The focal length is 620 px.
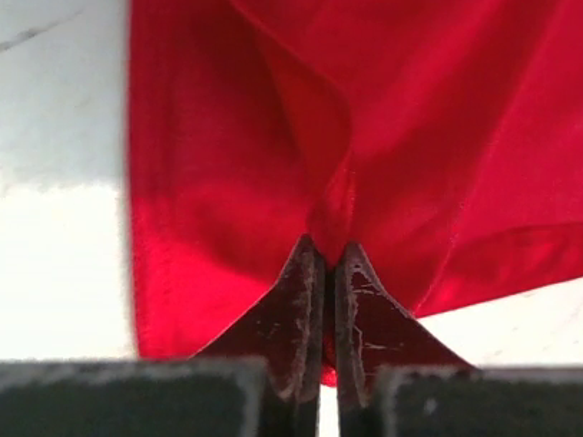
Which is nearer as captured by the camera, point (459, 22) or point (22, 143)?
point (22, 143)

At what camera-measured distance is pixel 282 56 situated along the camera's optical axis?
5.18 inches

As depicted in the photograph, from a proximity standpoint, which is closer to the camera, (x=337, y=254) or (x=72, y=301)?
(x=337, y=254)

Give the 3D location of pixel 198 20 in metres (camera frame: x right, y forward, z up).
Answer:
(-0.018, 0.121, 0.039)

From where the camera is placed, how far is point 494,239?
8.62 inches

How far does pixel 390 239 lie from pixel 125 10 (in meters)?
0.104

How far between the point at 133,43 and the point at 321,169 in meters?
0.057

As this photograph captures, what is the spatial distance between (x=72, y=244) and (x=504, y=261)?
6.11 inches

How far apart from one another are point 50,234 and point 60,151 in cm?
2.2

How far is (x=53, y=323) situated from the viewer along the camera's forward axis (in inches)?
6.16

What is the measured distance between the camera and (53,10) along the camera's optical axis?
0.110 meters

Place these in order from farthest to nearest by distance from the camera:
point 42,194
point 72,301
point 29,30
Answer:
point 72,301, point 42,194, point 29,30

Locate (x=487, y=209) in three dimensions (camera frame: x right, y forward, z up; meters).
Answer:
(0.066, 0.203, 0.003)

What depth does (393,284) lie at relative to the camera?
0.662 feet

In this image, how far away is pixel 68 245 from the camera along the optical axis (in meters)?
0.144

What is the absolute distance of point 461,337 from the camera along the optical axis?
253 millimetres

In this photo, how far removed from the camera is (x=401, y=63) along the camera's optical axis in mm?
147

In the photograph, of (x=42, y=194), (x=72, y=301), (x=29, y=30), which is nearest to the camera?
(x=29, y=30)

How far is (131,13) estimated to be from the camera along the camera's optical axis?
11.5cm

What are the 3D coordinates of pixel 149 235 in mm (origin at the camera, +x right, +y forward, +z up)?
(-33, 150, -4)

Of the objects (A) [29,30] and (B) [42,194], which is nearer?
(A) [29,30]

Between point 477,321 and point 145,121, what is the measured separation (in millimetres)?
173

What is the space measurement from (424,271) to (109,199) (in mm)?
107
